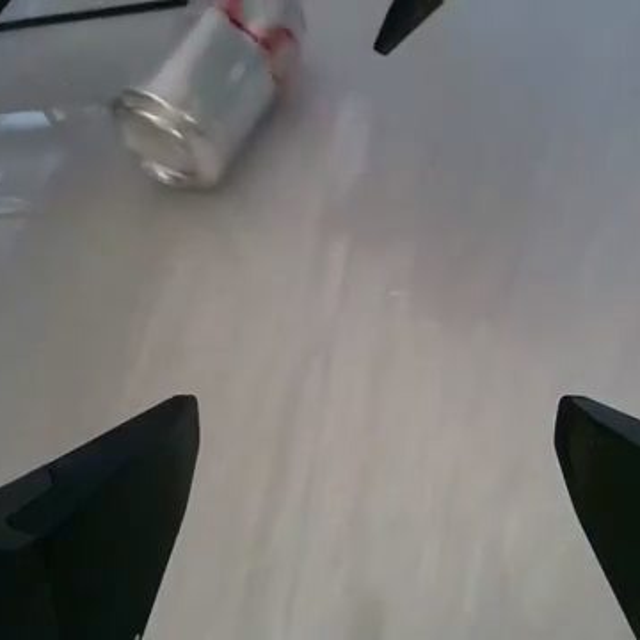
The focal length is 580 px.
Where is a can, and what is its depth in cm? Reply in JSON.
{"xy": [191, 112], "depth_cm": 27.5}
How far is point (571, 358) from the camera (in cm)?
22.5
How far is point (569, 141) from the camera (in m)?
0.284
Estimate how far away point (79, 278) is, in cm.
31.1
